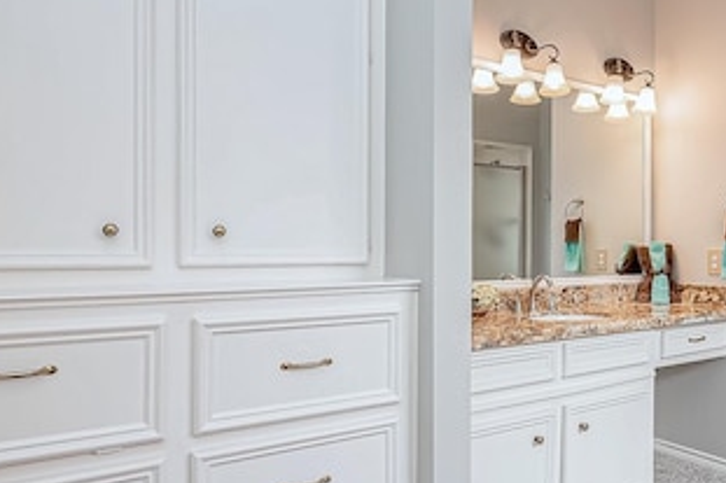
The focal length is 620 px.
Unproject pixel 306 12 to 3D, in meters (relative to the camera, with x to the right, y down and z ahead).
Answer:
(-0.13, -0.61, 1.71)

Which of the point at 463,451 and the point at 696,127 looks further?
the point at 696,127

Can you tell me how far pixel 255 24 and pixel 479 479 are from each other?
5.21 feet

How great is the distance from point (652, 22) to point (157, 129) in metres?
2.79

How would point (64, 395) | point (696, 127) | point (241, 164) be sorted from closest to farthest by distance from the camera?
point (64, 395) → point (241, 164) → point (696, 127)

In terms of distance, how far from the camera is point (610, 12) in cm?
306

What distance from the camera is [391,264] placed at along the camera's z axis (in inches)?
70.9

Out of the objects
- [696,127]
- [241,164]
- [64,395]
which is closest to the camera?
[64,395]

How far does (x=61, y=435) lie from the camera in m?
1.40

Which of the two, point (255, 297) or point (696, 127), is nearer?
point (255, 297)

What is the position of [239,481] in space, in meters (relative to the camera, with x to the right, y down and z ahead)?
(-0.27, 0.57, 1.54)

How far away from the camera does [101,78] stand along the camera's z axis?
1519 millimetres

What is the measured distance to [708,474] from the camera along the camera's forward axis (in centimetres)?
279

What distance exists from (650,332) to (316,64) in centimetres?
174

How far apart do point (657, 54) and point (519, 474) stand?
237 cm

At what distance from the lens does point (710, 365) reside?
2.87 meters

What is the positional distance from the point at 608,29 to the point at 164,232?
2.51 m

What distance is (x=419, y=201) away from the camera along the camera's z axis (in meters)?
1.67

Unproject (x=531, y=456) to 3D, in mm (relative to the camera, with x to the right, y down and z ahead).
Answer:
(624, 785, 2191)

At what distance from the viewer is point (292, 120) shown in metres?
1.70

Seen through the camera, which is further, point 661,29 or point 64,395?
point 661,29

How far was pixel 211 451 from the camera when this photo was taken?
4.98ft

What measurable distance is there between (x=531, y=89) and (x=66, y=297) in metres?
2.15
